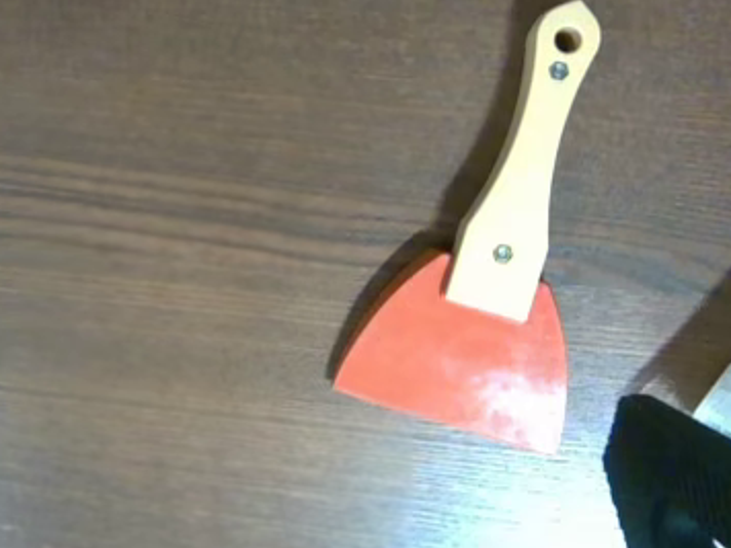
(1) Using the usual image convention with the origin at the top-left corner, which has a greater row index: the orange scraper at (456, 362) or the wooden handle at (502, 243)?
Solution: the orange scraper
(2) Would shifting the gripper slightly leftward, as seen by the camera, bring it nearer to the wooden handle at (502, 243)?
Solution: no
